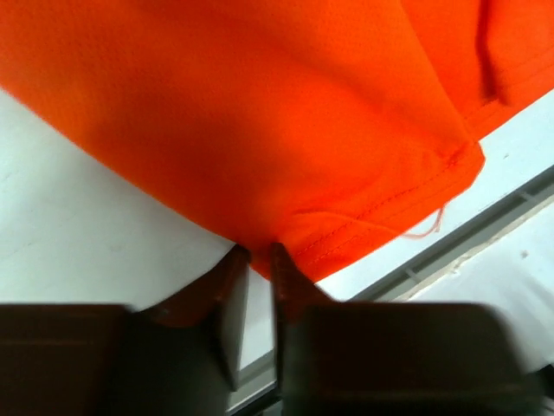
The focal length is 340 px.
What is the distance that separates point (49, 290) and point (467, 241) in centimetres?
23.5

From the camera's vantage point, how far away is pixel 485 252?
0.227 m

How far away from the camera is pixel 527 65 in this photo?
5.21 inches

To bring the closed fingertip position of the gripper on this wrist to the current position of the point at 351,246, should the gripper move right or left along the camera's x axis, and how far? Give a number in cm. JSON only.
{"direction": "right", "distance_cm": 4.4}

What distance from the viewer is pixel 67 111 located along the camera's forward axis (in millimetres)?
92

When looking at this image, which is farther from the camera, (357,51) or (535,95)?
(535,95)

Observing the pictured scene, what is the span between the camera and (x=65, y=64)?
8.5cm

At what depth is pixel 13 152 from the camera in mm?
95

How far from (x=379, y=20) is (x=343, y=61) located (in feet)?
0.050

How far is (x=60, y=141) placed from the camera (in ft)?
0.320

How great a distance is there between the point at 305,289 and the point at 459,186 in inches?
4.48

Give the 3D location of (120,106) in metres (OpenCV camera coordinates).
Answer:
(-0.042, -0.030, 0.096)

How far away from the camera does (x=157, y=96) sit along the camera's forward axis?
98 millimetres

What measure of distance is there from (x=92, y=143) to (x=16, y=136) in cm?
1.9

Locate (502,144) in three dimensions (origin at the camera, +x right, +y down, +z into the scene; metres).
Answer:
(0.118, -0.034, 0.170)

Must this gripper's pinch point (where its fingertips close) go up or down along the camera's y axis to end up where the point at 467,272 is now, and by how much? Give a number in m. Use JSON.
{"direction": "down", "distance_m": 0.026}

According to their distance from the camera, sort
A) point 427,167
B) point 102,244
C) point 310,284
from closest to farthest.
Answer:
1. point 310,284
2. point 102,244
3. point 427,167

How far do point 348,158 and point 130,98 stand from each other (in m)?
0.082

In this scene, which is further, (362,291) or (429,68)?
(362,291)

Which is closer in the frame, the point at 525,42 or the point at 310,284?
the point at 310,284

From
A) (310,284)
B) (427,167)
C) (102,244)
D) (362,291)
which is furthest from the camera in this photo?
(362,291)

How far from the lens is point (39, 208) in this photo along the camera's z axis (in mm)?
107

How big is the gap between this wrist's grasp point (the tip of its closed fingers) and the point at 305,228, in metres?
0.023

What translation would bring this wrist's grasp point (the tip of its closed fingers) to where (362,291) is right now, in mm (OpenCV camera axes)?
(63, 34, 64)

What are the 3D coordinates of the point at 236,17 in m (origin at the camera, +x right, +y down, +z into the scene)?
(-0.009, -0.053, 0.093)

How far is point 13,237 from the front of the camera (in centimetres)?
11.0

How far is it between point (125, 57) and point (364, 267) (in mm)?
161
